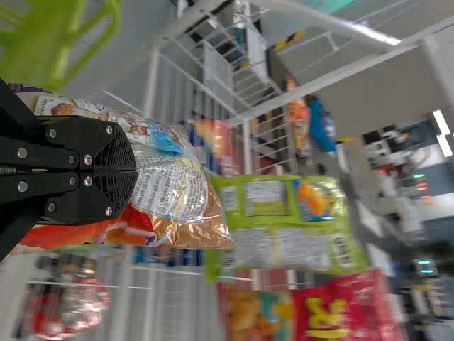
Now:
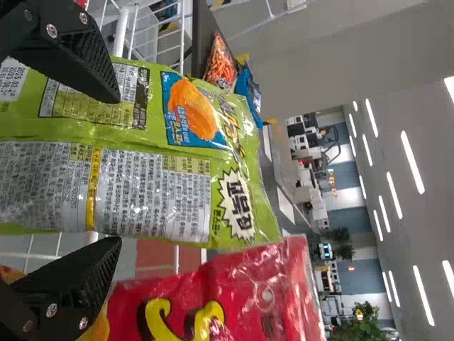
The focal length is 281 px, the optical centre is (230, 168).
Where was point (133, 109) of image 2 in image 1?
[282, 205]
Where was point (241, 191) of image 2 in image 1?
[341, 242]
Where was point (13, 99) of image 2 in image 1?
[234, 209]
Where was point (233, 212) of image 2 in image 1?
[338, 254]
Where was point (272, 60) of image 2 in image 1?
[340, 86]
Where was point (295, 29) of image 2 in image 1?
[359, 55]
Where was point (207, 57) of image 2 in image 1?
hidden
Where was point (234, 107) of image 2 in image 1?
[329, 189]
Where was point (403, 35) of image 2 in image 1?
out of view
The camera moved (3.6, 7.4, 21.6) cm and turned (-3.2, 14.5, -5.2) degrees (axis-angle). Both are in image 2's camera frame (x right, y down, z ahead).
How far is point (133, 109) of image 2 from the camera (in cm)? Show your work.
Same point in image 1: (282, 205)
Lens distortion: small
Without the rotation = (282, 205) rotated by (3.2, -14.5, 5.2) degrees = (207, 190)
Parallax in y = 190 - 109 = 81 px
Pixels from centre = 190 - 168 = 22 px
Depth = (focal length * move down - pixels from centre * move ahead) / parallax = (281 * 7.4 - 22 * 21.6) / 81 = (2079.4 - 475.2) / 81 = 1604.2 / 81 = 19.8 cm
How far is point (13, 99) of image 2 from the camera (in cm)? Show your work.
Same point in image 1: (234, 209)
Lens distortion: small
Without the rotation = (234, 209) rotated by (3.2, -14.5, 5.2) degrees = (159, 191)
Parallax in x = 159 - 13 = 146 px
Pixels from centre = 159 - 230 = -71 px
Depth = (focal length * move right - pixels from centre * move ahead) / parallax = (281 * 3.6 - (-71) * 21.6) / 146 = (1011.6 - (-1533.6)) / 146 = 2545.2 / 146 = 17.4 cm
